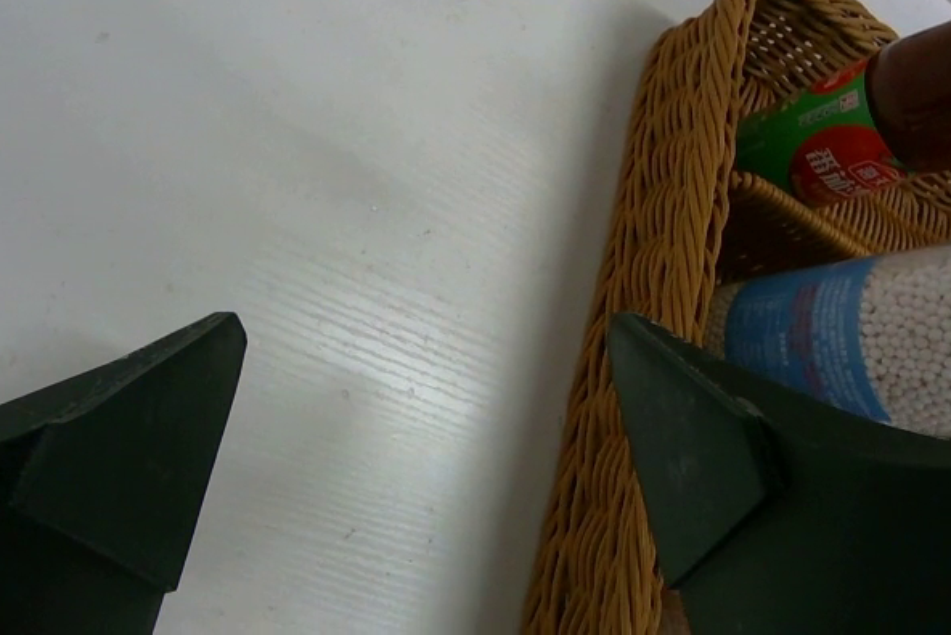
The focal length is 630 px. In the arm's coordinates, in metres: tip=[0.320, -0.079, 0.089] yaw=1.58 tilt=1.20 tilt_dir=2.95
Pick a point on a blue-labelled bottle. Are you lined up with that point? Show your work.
Blue-labelled bottle: at (857, 348)
Spot straight below the gripper: (328, 360)
Gap right in the picture ≈ 0.134 m
Gap up in the picture ≈ 0.000 m
Picture right, in the arm's axes = (cos(yaw), sin(yaw)) = (cos(1.58), sin(1.58)) = (-0.009, 1.000)
Picture up, in the arm's axes = (-sin(yaw), cos(yaw)) = (-1.000, -0.009)
Move = gap right * picture right + gap up * picture up = 0.134 * (-0.009, 1.000) + 0.000 * (-1.000, -0.009) = (-0.001, 0.134) m
Goal = tip + move = (0.320, -0.079) + (-0.001, 0.134) = (0.319, 0.055) m
Distance to move = sqrt((-0.001)^2 + 0.134^2) = 0.134 m
Lined up (within 0.02 m)? 0.134 >= 0.02, so no
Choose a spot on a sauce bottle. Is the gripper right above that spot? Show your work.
Sauce bottle: at (840, 137)
Spot straight below the gripper: (328, 360)
Gap right in the picture ≈ 0.173 m
Gap up in the picture ≈ 0.085 m
Picture right, in the arm's axes = (cos(yaw), sin(yaw)) = (cos(1.58), sin(1.58)) = (-0.009, 1.000)
Picture up, in the arm's axes = (-sin(yaw), cos(yaw)) = (-1.000, -0.009)
Move = gap right * picture right + gap up * picture up = 0.173 * (-0.009, 1.000) + 0.085 * (-1.000, -0.009) = (-0.087, 0.172) m
Goal = tip + move = (0.320, -0.079) + (-0.087, 0.172) = (0.233, 0.093) m
Distance to move = sqrt((-0.087)^2 + 0.172^2) = 0.193 m
Lined up (within 0.02 m)? 0.193 >= 0.02, so no
